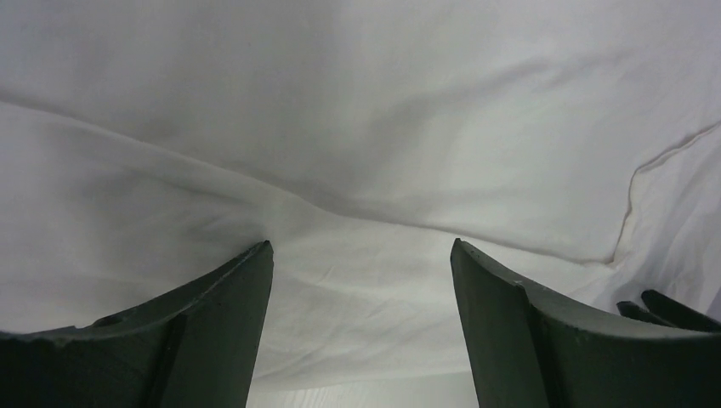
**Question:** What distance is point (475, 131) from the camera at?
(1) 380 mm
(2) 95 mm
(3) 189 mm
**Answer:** 3

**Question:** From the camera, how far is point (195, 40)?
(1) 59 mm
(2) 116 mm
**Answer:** 2

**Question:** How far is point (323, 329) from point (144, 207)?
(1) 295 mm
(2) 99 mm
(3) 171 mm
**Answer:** 2

